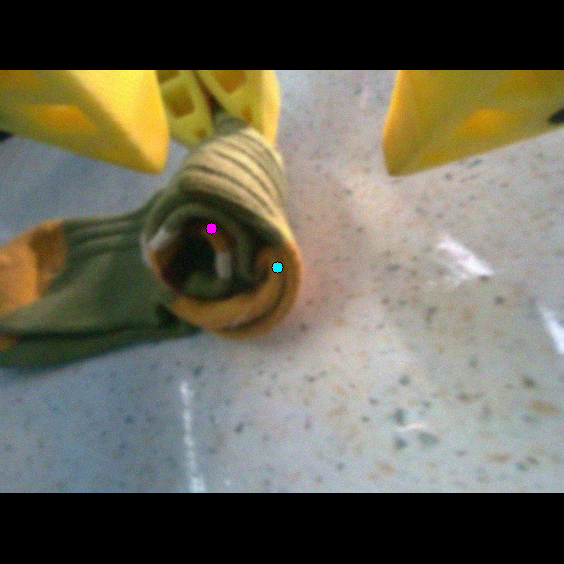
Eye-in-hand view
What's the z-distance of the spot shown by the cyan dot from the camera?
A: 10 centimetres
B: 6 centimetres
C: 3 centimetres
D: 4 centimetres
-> A: 10 centimetres
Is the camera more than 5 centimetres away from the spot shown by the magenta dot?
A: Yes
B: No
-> A: Yes
